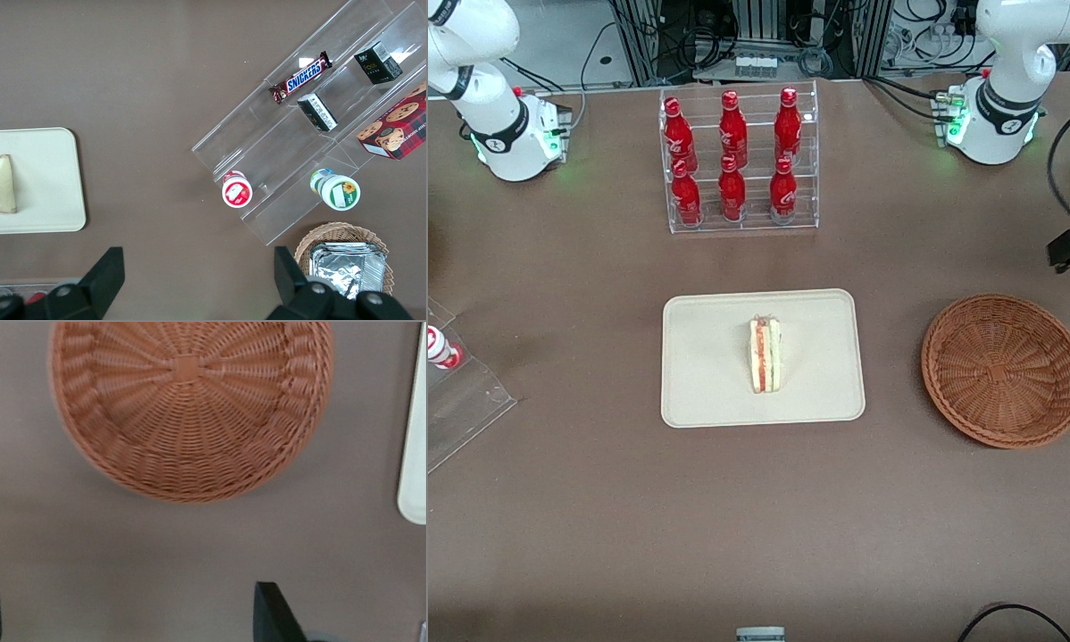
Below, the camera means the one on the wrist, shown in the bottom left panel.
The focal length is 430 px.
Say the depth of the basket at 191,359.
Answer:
Approximately 18.8 in.
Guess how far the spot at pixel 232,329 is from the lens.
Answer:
Approximately 18.4 in.
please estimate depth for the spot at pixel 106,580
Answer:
Approximately 23.5 in.
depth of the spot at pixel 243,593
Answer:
Approximately 23.8 in.
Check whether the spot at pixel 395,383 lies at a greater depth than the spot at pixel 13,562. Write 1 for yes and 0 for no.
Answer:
0
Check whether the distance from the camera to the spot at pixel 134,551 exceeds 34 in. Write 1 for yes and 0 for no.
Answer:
0
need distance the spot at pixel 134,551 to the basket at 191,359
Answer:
Approximately 10.4 in.
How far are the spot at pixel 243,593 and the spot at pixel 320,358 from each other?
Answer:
Approximately 12.9 in.
